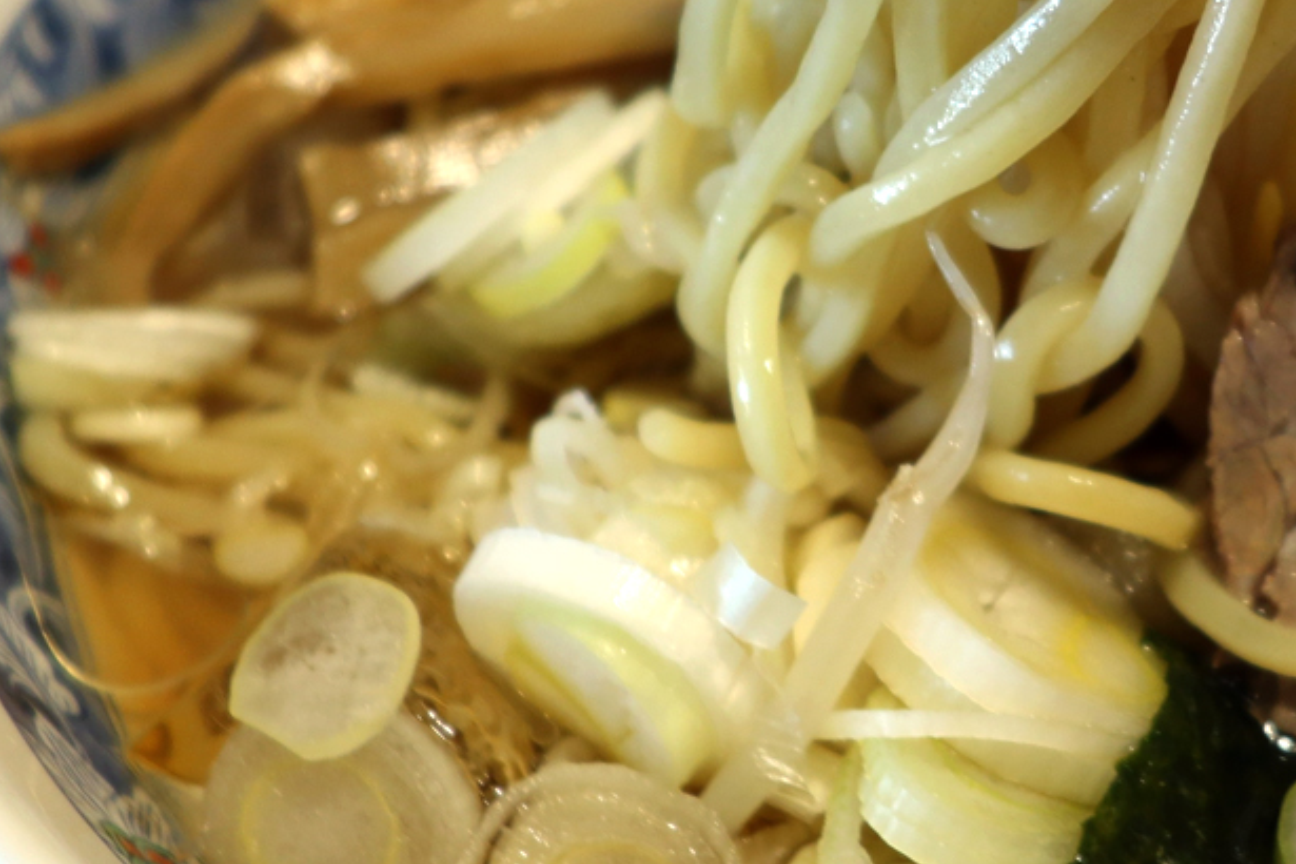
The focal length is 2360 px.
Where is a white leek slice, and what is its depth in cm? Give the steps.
Location: (612, 654)
Edge pixels: (468, 563), (763, 736)
Size in the image = √((763 - 468)² + (736 - 563)²) = 342 px
Real size ≈ 2.2 cm
Depth = focal length × real size / size in the image = 2360 × 2.2 / 342 = 15.2 cm
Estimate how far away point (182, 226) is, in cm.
18.9
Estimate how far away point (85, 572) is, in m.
0.168
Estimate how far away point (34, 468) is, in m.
0.169
